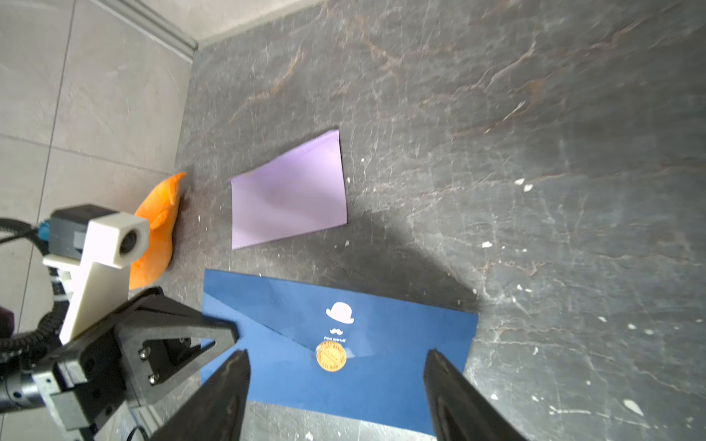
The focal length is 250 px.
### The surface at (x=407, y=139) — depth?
25.5 centimeters

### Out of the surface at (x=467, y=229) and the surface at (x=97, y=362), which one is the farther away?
the surface at (x=467, y=229)

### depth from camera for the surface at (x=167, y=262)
49.3 centimeters

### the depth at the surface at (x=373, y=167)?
27.4 centimeters

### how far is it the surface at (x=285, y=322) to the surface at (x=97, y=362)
12.1 centimeters

